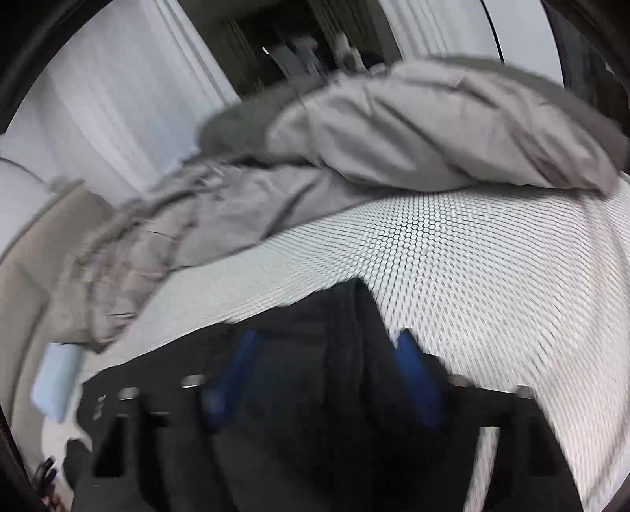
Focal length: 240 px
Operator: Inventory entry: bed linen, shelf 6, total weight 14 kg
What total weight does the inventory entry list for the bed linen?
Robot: 14 kg
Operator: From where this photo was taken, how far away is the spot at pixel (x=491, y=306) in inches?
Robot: 8.1
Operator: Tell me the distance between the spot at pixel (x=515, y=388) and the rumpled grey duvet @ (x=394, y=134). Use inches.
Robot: 13.0
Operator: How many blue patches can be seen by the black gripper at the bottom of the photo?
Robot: Two
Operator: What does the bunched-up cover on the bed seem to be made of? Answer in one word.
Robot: Fabric
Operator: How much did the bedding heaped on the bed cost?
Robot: Can't tell from the photo
